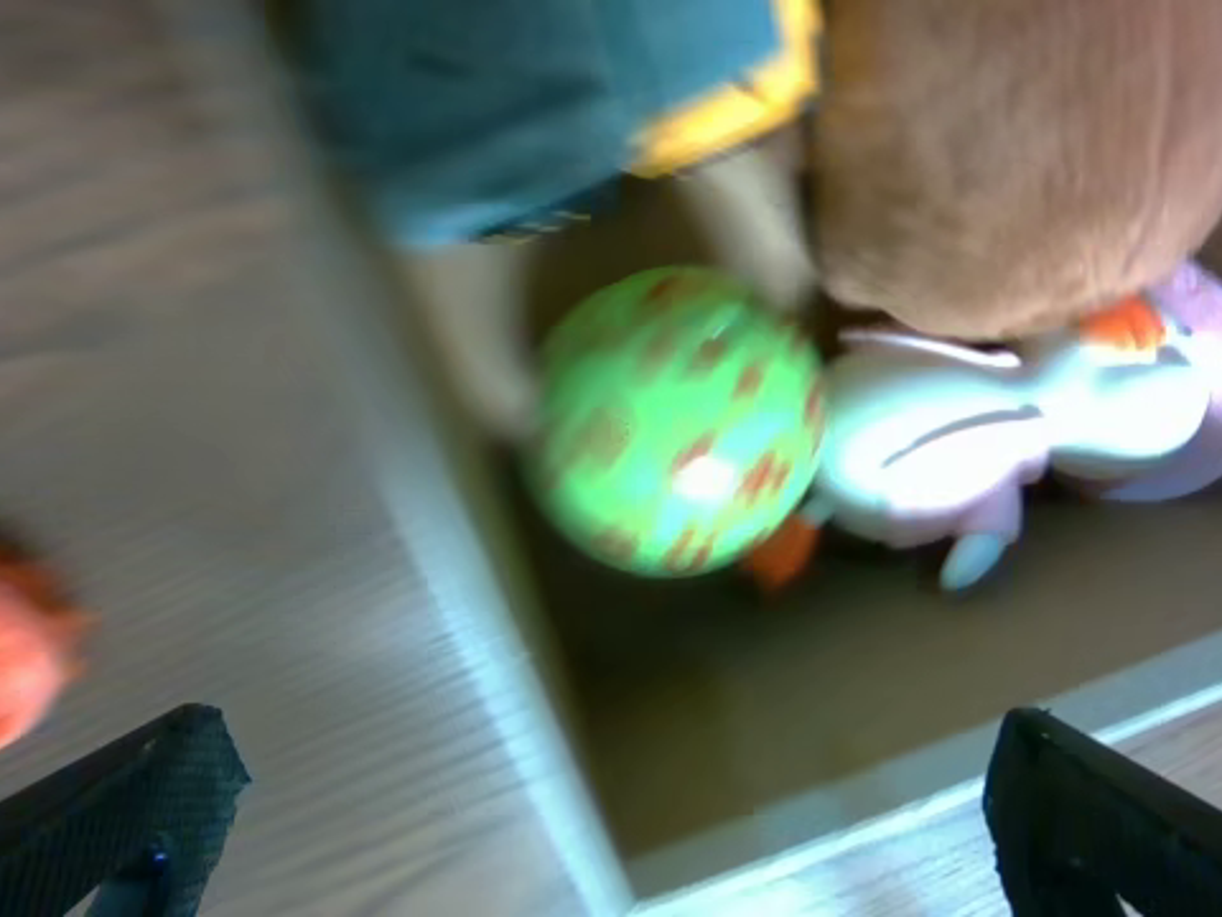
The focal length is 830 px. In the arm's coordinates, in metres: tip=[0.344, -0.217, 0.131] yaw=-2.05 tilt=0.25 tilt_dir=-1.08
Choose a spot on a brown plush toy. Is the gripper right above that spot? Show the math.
Brown plush toy: at (1039, 126)
Going straight down, the gripper lands at: (534, 516)
Error right in the image ≈ 0.084 m
Error up in the image ≈ 0.077 m
Image right, in the arm's axes = (cos(yaw), sin(yaw)) = (cos(-2.05), sin(-2.05)) = (-0.461, -0.887)
Image up, in the arm's axes = (-sin(yaw), cos(yaw)) = (0.887, -0.461)
Move = error right × image right + error up × image up = 0.084 × (-0.461, -0.887) + 0.077 × (0.887, -0.461) = (0.030, -0.110) m
Target = tip + move = (0.344, -0.217) + (0.030, -0.110) = (0.374, -0.327) m
Length of the move = √(0.030² + (-0.110)²) = 0.114 m
Lined up (within 0.02 m)? 0.114 ≥ 0.02, so no
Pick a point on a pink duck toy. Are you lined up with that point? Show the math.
Pink duck toy: at (1118, 403)
Going straight down, the gripper lands at: (534, 516)
Error right in the image ≈ 0.128 m
Error up in the image ≈ 0.025 m
Image right, in the arm's axes = (cos(yaw), sin(yaw)) = (cos(-2.05), sin(-2.05)) = (-0.461, -0.887)
Image up, in the arm's axes = (-sin(yaw), cos(yaw)) = (0.887, -0.461)
Move = error right × image right + error up × image up = 0.128 × (-0.461, -0.887) + 0.025 × (0.887, -0.461) = (-0.037, -0.125) m
Target = tip + move = (0.344, -0.217) + (-0.037, -0.125) = (0.307, -0.342) m
Length of the move = √((-0.037)² + (-0.125)²) = 0.130 m
Lined up (within 0.02 m)? 0.130 ≥ 0.02, so no
